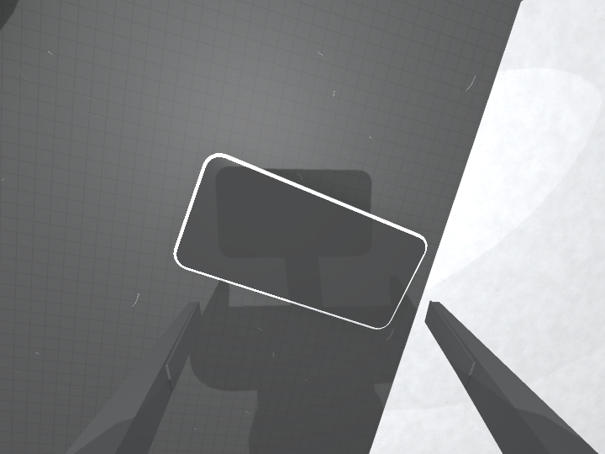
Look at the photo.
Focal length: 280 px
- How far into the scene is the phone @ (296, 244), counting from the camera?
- 6.7 inches
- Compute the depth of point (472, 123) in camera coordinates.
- 6.9 inches
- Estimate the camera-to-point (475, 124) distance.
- 6.9 inches
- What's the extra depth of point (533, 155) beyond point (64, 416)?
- 38.8 inches
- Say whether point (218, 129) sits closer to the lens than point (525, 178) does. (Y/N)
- Y
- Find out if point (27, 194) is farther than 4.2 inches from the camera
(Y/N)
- Y
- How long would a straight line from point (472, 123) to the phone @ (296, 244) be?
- 5.3 inches
